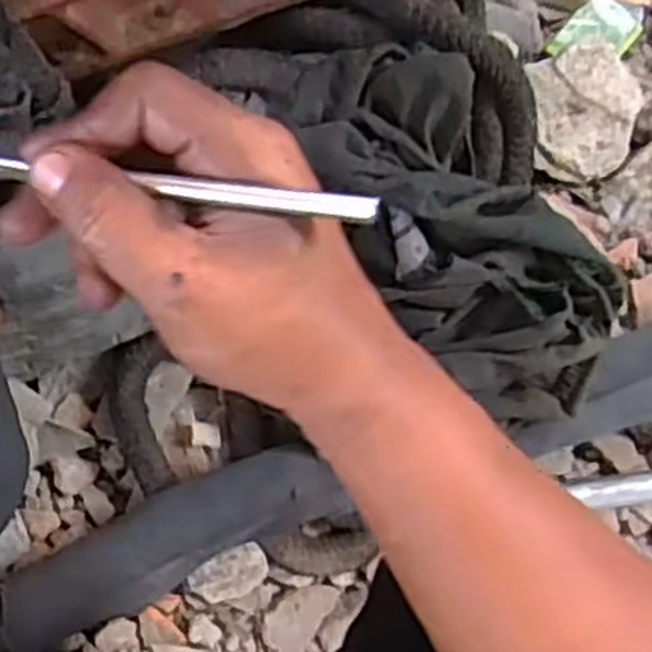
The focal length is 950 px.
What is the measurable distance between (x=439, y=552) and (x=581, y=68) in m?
0.58

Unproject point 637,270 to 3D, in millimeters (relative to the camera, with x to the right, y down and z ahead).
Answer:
(234, -43, 761)

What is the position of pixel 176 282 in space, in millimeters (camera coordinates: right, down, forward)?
(-43, -12, 267)

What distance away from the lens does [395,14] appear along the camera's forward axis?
61.4 cm

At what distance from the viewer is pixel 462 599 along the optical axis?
290 mm

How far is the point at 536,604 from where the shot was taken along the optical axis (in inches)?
11.14

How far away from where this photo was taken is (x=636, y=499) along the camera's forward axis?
2.299 ft

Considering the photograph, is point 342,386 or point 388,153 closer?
point 342,386

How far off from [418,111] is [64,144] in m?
0.33

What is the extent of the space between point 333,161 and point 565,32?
33.4 cm

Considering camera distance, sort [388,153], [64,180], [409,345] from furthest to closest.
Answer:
[388,153] > [409,345] > [64,180]

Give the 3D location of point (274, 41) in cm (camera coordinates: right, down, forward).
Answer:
(-3.6, -18.9, 63.5)

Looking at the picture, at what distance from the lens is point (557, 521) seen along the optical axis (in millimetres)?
297

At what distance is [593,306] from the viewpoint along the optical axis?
63.5 centimetres

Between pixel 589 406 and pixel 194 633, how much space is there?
12.28 inches

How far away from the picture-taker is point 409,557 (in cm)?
29.8

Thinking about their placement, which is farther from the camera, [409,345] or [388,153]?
[388,153]

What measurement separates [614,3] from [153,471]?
53.2 cm

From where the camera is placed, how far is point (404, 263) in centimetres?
61.6

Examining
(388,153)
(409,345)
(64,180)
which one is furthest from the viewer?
(388,153)

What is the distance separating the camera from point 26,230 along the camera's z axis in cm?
29.8

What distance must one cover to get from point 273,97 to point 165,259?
1.130 feet
